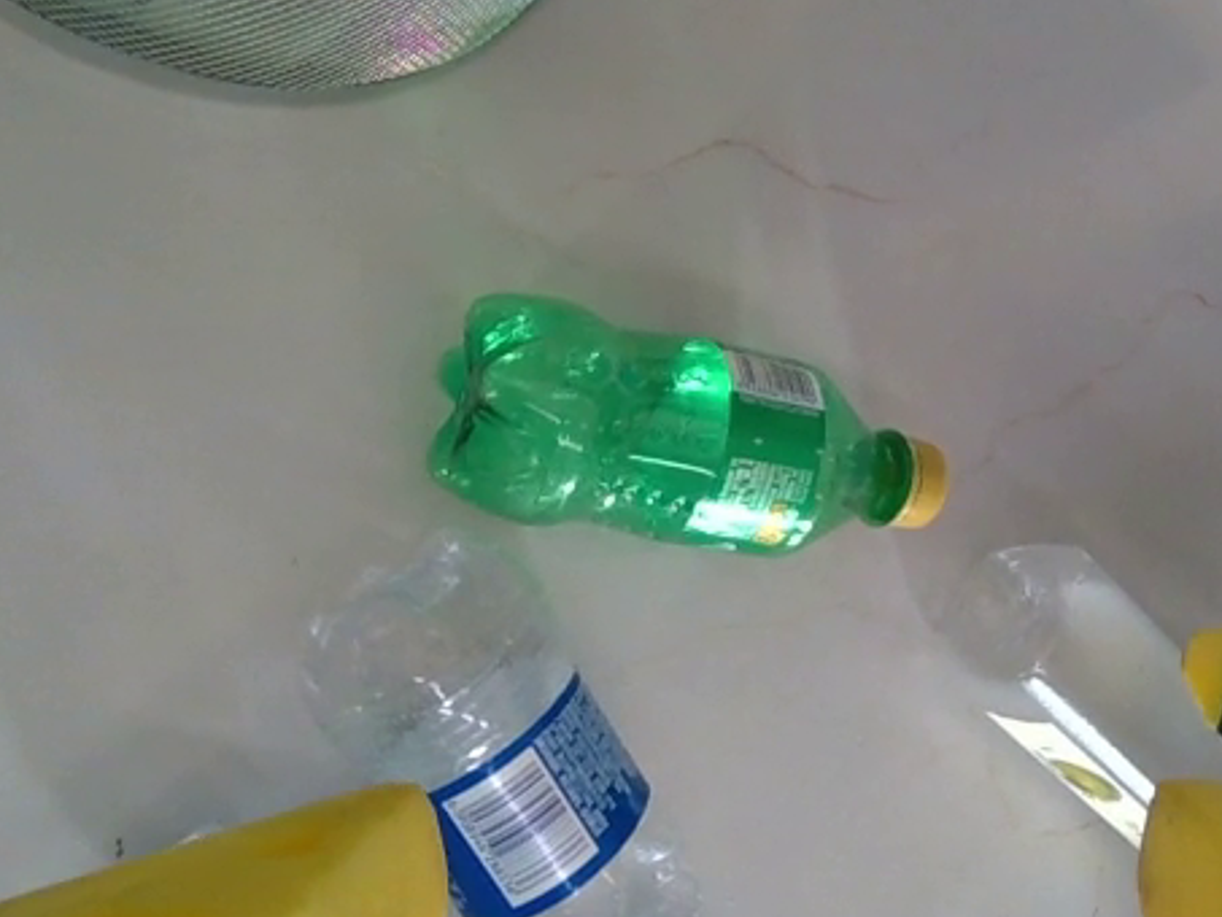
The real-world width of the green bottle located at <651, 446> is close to 6 centimetres.
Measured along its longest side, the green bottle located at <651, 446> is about 15 centimetres.
